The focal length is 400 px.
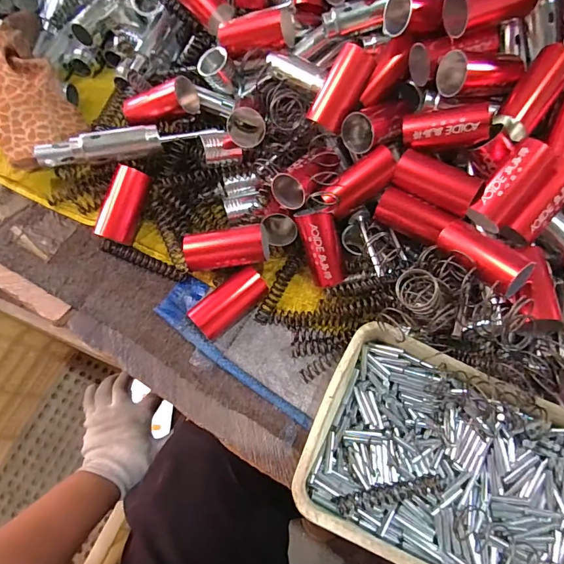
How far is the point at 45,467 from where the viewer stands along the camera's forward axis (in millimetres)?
816

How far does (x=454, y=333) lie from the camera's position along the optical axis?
289 mm

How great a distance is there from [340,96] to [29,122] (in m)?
0.267

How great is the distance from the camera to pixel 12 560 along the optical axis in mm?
343

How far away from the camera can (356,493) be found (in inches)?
10.46

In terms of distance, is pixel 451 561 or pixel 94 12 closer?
pixel 451 561

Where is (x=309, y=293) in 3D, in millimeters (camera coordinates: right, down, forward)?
(25, 10, 341)

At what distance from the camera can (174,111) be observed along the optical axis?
361 millimetres

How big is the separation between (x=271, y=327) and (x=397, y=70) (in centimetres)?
23.6

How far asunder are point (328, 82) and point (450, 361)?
9.01 inches

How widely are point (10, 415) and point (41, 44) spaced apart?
2.179 feet

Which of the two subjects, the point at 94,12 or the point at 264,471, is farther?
the point at 94,12

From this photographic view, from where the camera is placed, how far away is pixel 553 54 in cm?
27.8

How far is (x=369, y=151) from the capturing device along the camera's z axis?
30.4 centimetres

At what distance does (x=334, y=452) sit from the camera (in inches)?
10.98

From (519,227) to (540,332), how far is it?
0.248ft

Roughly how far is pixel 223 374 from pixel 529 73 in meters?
0.321

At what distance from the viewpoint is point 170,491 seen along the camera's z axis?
37.2cm

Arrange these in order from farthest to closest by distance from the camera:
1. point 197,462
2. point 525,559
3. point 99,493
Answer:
point 99,493 > point 197,462 > point 525,559

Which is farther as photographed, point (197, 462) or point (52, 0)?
point (52, 0)

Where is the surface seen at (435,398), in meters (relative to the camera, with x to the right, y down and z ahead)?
(0.115, 0.087, 0.288)

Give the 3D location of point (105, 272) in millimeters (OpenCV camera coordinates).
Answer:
(-148, -7, 348)

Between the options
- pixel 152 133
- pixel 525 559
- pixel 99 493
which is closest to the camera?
pixel 525 559
